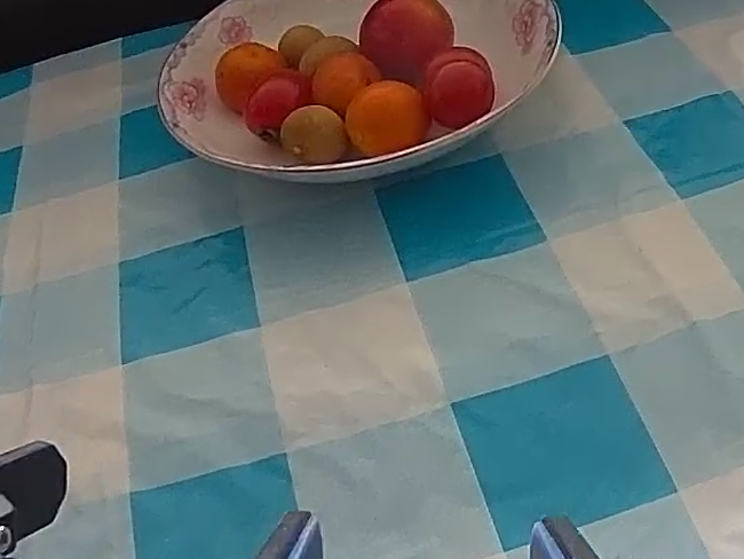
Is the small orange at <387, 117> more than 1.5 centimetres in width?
Yes.
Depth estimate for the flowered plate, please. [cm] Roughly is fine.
39 centimetres.
